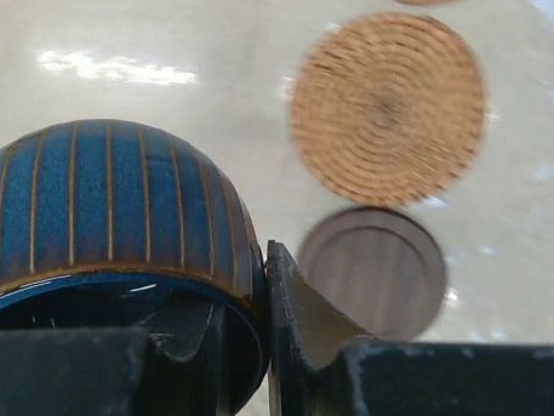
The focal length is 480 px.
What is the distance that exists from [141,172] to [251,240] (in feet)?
0.10

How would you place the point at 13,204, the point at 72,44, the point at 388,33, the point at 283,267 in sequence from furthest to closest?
the point at 72,44
the point at 388,33
the point at 283,267
the point at 13,204

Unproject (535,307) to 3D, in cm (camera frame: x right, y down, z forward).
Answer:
(15.0, 5.8, 28.5)

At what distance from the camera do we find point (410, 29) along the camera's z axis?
25.8 centimetres

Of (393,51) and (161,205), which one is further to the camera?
(393,51)

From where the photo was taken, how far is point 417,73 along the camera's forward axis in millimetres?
262

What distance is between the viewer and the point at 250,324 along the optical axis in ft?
0.33

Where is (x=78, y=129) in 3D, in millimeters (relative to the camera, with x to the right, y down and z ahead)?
(-46, -18, 107)

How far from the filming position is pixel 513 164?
0.885 ft

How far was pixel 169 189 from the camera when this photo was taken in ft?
0.32

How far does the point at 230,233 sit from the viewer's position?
10.5 centimetres

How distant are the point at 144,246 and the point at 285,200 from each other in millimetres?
208

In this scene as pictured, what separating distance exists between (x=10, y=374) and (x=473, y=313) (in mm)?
297

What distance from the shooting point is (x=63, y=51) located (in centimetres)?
29.4

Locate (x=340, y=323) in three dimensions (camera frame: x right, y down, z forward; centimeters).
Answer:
(1.1, 2.0, 8.6)

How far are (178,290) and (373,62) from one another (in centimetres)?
20.5

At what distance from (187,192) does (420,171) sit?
20.0 cm

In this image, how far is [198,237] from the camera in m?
0.10

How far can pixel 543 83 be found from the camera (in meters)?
0.26

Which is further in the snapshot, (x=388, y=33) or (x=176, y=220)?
(x=388, y=33)

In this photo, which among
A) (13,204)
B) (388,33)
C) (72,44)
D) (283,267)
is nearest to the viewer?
(13,204)

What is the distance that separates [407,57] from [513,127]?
7.0 cm

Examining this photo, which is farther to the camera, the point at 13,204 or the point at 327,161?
the point at 327,161
